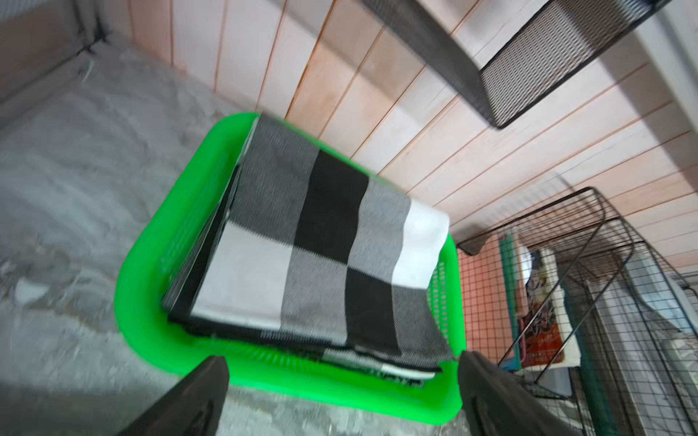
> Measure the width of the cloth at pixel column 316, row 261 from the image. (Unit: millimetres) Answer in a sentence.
The cloth at pixel column 316, row 261 is roughly 210 mm across.
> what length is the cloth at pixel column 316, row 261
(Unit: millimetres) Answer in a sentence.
Taking its longest dimension, the cloth at pixel column 316, row 261 measures about 305 mm.
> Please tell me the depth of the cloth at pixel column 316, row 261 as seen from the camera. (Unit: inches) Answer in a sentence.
The estimated depth of the cloth at pixel column 316, row 261 from the camera is 11.8 in.
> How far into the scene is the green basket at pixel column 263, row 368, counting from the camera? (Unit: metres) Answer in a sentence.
The camera is separated from the green basket at pixel column 263, row 368 by 0.199 m.
